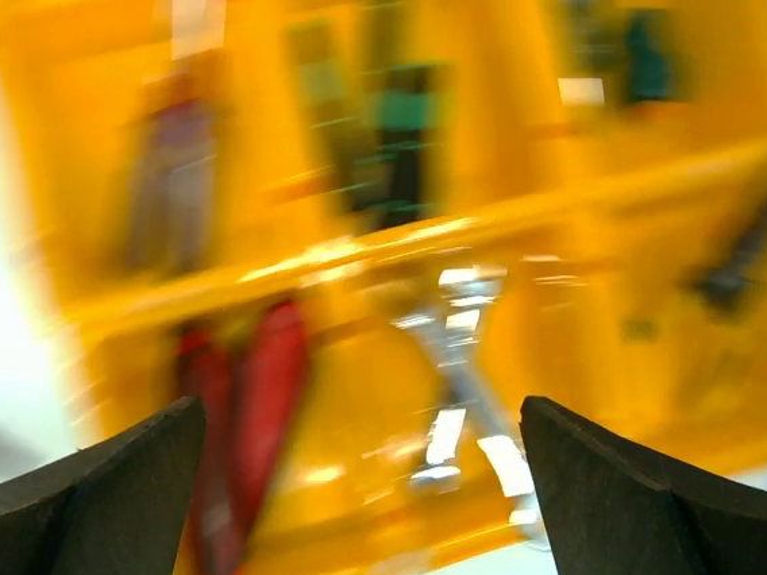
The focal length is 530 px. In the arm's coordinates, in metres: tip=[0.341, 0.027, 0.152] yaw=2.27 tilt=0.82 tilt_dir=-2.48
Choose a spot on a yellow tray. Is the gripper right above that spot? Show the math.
Yellow tray: at (596, 203)
Where the gripper would land: (356, 363)
Error right in the image ≈ 0.115 m
Error up in the image ≈ 0.080 m
Image right, in the arm's axes = (cos(yaw), sin(yaw)) = (cos(2.27), sin(2.27)) = (-0.644, 0.765)
Image up, in the arm's axes = (-sin(yaw), cos(yaw)) = (-0.765, -0.644)
Move = error right × image right + error up × image up = 0.115 × (-0.644, 0.765) + 0.080 × (-0.765, -0.644) = (-0.135, 0.036) m
Target = tip + move = (0.341, 0.027) + (-0.135, 0.036) = (0.206, 0.063) m
Distance to move = √((-0.135)² + 0.036²) = 0.140 m
Lined up (within 0.02 m)? 0.140 ≥ 0.02, so no
